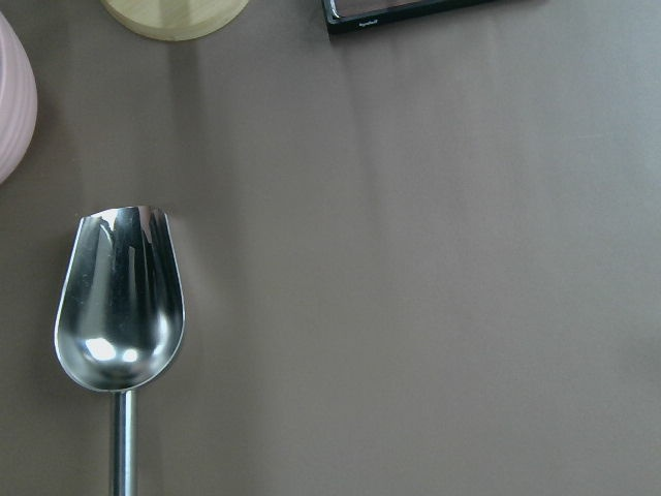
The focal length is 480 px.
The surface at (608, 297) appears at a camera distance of 40 centimetres.
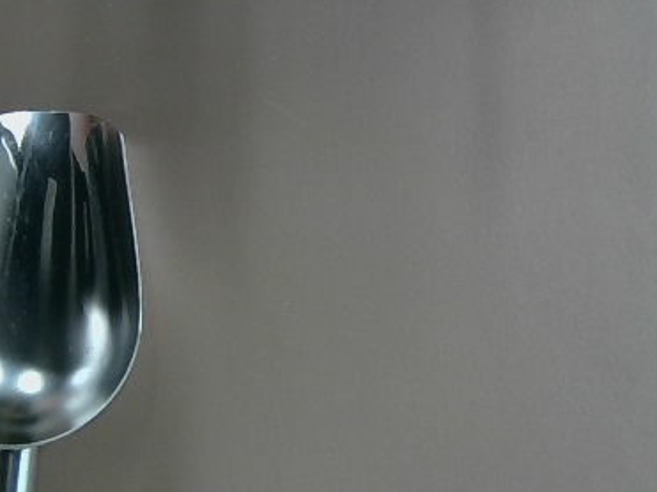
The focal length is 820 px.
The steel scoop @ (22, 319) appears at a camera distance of 35 centimetres.
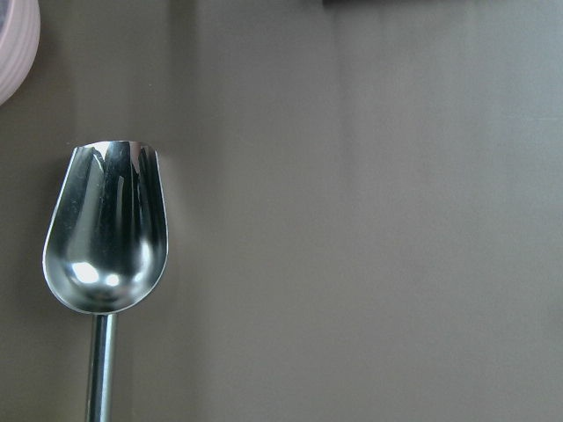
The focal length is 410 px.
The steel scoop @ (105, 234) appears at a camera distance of 34 centimetres.
